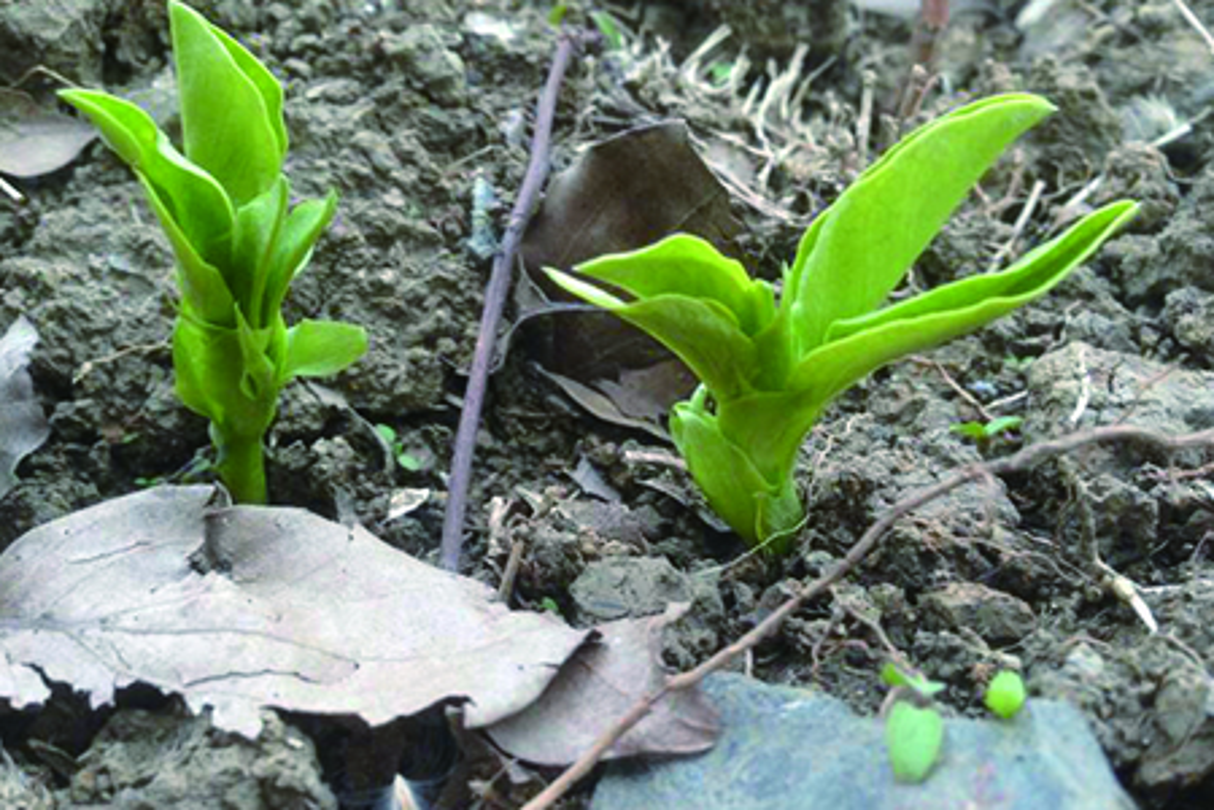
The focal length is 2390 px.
From the image, the width of the withered leaf near x=616, y=222 is estimated at 4 centimetres.
Measured in 3D, the distance from the withered leaf near x=616, y=222 to the twig near x=497, y=301 is 2 centimetres.
The estimated depth of the withered leaf near x=616, y=222 from the camera is 35 centimetres.
